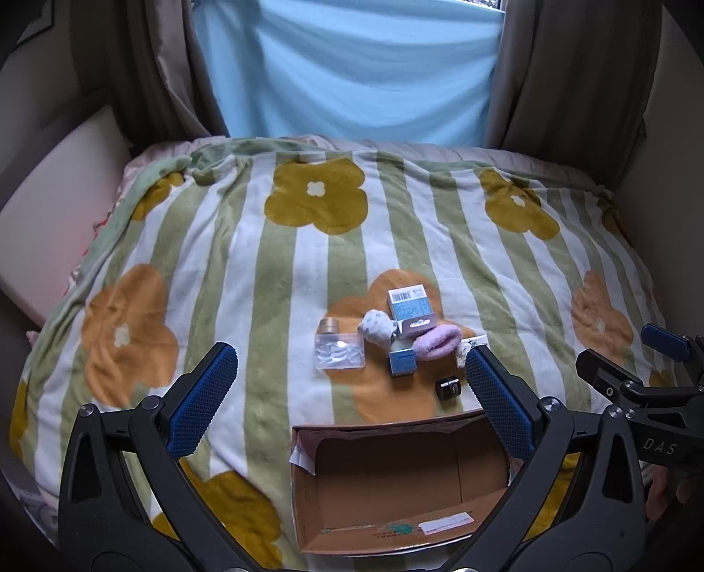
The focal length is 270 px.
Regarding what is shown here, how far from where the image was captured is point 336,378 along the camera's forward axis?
43.2cm

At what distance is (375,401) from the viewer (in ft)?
1.358

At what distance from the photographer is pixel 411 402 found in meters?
0.410

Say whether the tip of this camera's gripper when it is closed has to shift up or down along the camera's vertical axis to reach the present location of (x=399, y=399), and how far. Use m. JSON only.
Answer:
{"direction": "down", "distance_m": 0.148}

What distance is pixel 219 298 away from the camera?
478 mm

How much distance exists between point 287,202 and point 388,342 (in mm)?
404

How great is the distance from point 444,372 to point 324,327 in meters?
0.225

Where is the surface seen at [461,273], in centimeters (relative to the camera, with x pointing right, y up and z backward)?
(23.7, 3.1, -55.4)

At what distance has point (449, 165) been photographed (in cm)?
74.8

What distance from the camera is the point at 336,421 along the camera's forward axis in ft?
1.278

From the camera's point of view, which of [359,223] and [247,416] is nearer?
[247,416]

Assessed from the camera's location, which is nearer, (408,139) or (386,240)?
(386,240)

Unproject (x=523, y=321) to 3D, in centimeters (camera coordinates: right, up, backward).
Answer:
(37.2, -7.2, -50.1)

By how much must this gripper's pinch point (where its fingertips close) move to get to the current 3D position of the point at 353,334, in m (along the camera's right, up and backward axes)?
(0.004, -0.046, -0.339)

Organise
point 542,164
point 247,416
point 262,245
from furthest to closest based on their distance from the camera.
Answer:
1. point 542,164
2. point 262,245
3. point 247,416

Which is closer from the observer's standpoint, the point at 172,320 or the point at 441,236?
the point at 172,320

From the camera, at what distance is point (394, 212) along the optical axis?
62.9cm

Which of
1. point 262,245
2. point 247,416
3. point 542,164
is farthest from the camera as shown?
point 542,164

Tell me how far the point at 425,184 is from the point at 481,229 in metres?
0.198

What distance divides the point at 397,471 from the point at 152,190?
874mm

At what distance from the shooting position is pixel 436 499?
0.313m

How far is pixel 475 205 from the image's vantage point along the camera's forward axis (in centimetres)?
67.9

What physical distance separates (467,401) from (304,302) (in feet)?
1.133

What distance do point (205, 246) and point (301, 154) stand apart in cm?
38.1

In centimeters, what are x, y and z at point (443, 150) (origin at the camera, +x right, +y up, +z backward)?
(31.4, 47.3, -81.3)

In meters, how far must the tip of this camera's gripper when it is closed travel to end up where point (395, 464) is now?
0.331

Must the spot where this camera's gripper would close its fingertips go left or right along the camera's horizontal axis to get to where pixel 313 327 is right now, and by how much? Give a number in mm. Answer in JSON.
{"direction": "left", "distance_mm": 68}
